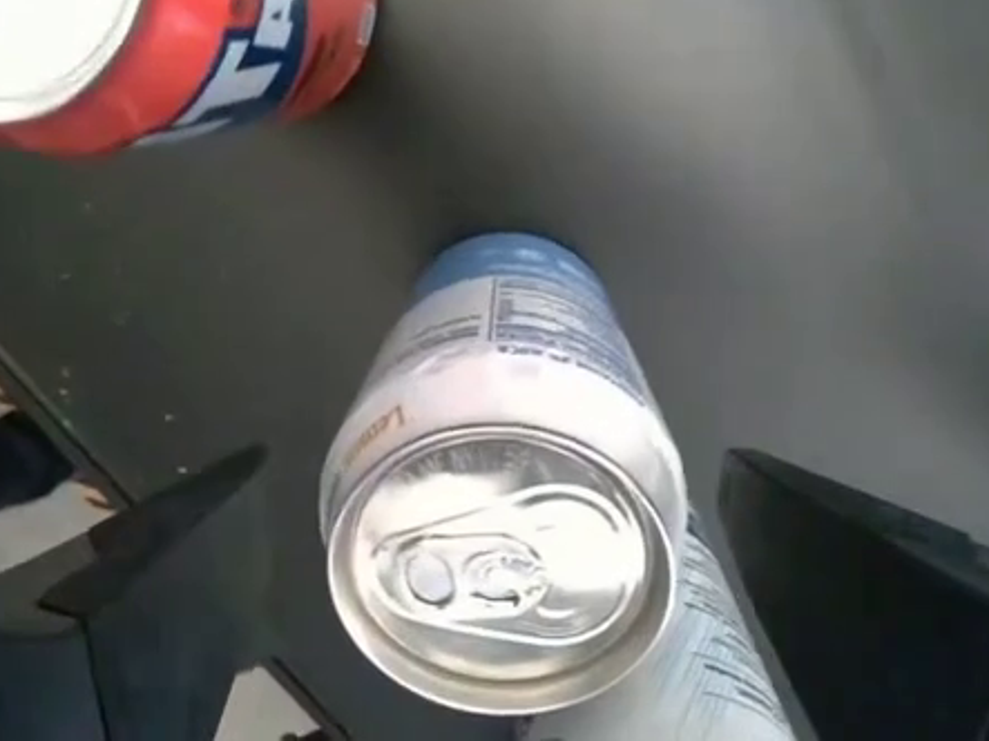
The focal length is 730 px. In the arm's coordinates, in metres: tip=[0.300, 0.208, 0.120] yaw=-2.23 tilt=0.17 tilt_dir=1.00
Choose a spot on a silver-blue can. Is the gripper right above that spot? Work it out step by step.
Silver-blue can: at (505, 523)
Spot straight below the gripper: (507, 456)
Gap right in the image ~ 0.001 m
Gap up in the image ~ -0.012 m
Image right, in the arm's axes = (cos(yaw), sin(yaw)) = (cos(-2.23), sin(-2.23)) = (-0.612, -0.790)
Image up, in the arm's axes = (-sin(yaw), cos(yaw)) = (0.790, -0.612)
Move = gap right * image right + gap up * image up = 0.001 * (-0.612, -0.790) + (-0.012) * (0.790, -0.612) = (-0.010, 0.007) m
Goal = tip + move = (0.300, 0.208) + (-0.010, 0.007) = (0.290, 0.215) m
Distance to move = sqrt((-0.010)**2 + 0.007**2) = 0.012 m
Lined up (within 0.02 m)? 0.012 < 0.02, so yes
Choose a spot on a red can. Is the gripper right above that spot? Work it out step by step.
Red can: at (88, 30)
Spot straight below the gripper: (507, 456)
Gap right in the image ~ -0.057 m
Gap up in the image ~ 0.061 m
Image right, in the arm's axes = (cos(yaw), sin(yaw)) = (cos(-2.23), sin(-2.23)) = (-0.612, -0.790)
Image up, in the arm's axes = (-sin(yaw), cos(yaw)) = (0.790, -0.612)
Move = gap right * image right + gap up * image up = -0.057 * (-0.612, -0.790) + 0.061 * (0.790, -0.612) = (0.083, 0.008) m
Goal = tip + move = (0.300, 0.208) + (0.083, 0.008) = (0.383, 0.216) m
Distance to move = sqrt(0.083**2 + 0.008**2) = 0.083 m
Lined up (within 0.02 m)? 0.083 >= 0.02, so no
